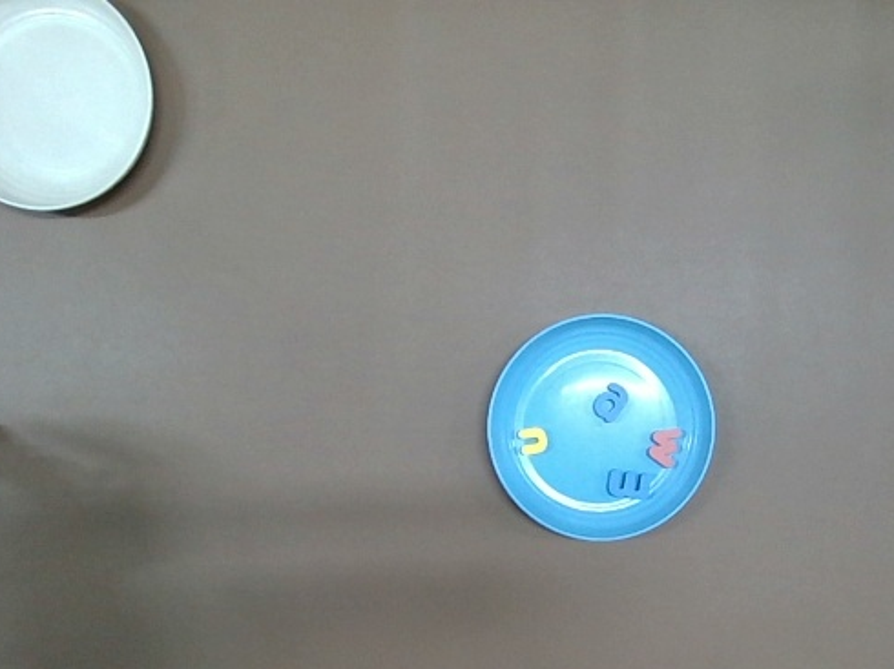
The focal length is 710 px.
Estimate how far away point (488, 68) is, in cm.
62.3
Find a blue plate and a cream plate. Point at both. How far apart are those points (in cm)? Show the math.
Blue plate: at (599, 411), depth ≈ 63.0 cm
Cream plate: at (48, 86), depth ≈ 62.3 cm
Difference across the image ≈ 57.0 cm
Depth difference = 63.0 - 62.3 = 0.7 cm
Straight-line distance = √(difference across the image² + depth difference²) = √(57.0² + 0.7²) = 57.0 cm
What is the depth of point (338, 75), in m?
0.626
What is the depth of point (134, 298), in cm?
64.1
